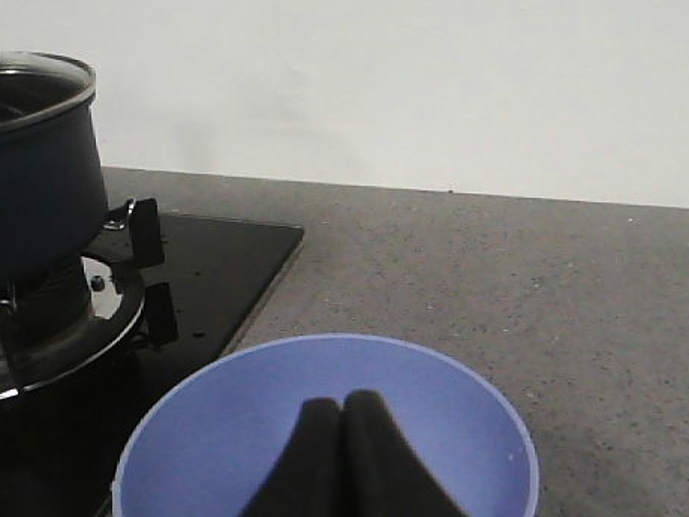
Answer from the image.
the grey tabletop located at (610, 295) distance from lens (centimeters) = 49
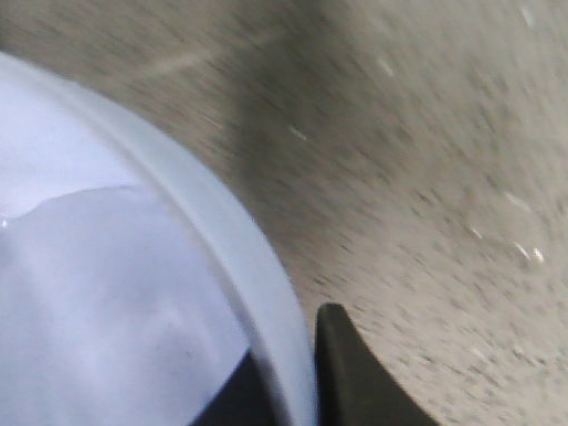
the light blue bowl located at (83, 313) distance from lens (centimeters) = 16
